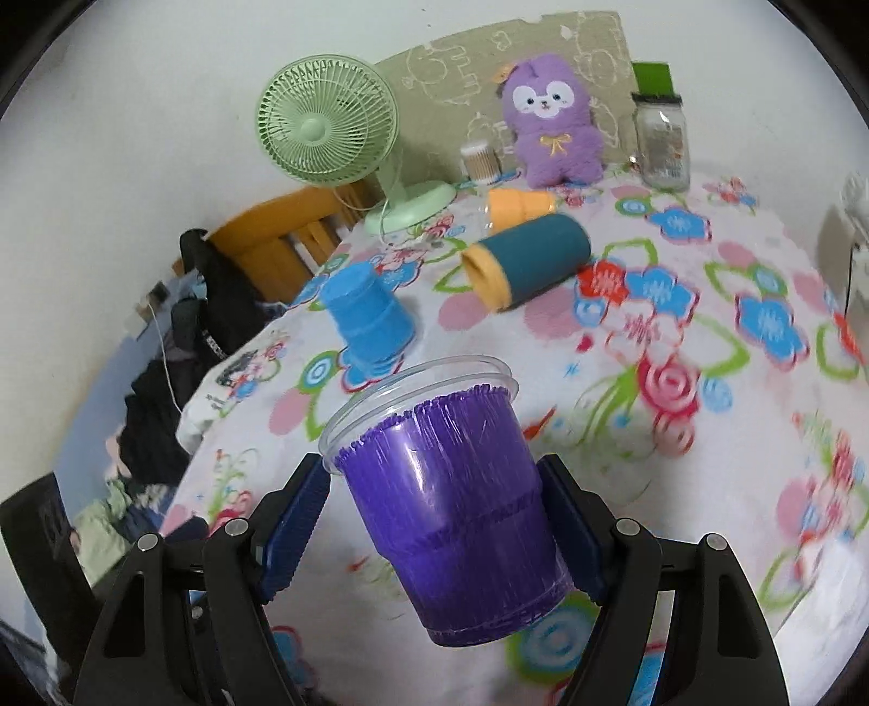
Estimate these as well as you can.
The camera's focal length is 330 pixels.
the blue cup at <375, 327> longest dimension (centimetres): 9.4
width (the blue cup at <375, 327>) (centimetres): 5.7
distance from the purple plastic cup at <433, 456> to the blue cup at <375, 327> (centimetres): 19.9
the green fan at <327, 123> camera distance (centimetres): 33.4
